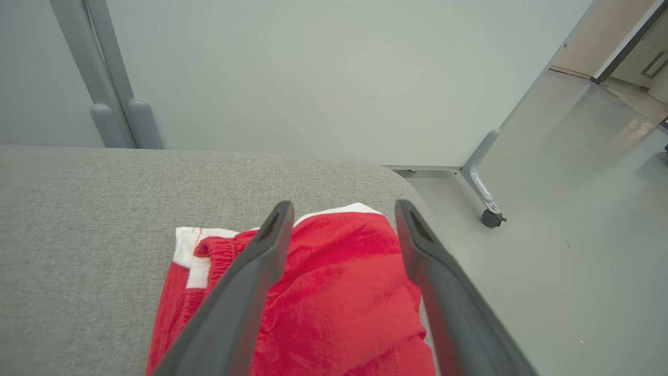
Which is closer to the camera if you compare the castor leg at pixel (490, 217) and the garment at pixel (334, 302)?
The garment.
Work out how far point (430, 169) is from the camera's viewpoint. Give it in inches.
About 32.9 in.
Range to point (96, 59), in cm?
About 40.8 cm.
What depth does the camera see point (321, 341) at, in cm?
About 11.9 cm.
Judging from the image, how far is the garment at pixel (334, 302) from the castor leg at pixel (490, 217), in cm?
About 81.7 cm.
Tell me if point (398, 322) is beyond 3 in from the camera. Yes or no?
Yes.
